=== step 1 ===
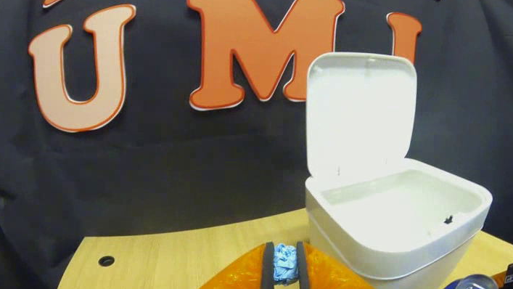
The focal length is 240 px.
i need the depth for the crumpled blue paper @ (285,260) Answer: Seen from the camera, the crumpled blue paper @ (285,260) lies at a depth of 4.9 in.
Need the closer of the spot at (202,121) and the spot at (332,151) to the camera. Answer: The nearer to the camera, of the spot at (202,121) and the spot at (332,151), is the spot at (332,151).
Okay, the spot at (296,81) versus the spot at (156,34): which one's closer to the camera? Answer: Between the spot at (296,81) and the spot at (156,34), the one that comes first in depth is the spot at (156,34).
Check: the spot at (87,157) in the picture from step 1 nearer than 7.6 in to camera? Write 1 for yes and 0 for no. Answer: 0
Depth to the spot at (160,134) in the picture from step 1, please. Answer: The spot at (160,134) in the picture from step 1 sits 19.8 in from the camera.
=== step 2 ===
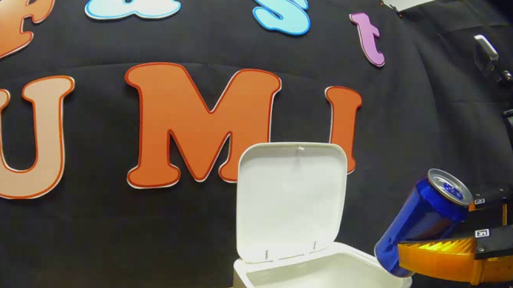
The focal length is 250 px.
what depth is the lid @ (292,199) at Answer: The lid @ (292,199) is at a depth of 15.8 in.
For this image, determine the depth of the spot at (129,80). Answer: The spot at (129,80) sits 19.1 in from the camera.
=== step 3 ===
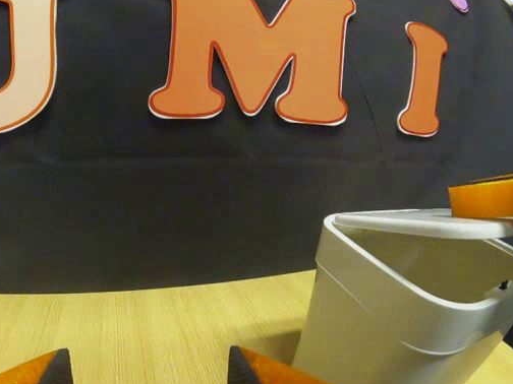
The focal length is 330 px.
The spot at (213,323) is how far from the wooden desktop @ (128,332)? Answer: distance from the wooden desktop @ (128,332) to the spot at (213,323) is roughly 5.8 in
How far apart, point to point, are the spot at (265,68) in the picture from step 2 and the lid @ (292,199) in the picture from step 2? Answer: From the spot at (265,68) in the picture from step 2 to the lid @ (292,199) in the picture from step 2 it is 17.1 in.
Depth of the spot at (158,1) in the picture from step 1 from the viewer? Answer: From where the picture was taken, the spot at (158,1) in the picture from step 1 is about 15.2 in away.
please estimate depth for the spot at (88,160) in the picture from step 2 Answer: The camera is separated from the spot at (88,160) in the picture from step 2 by 17.5 in.
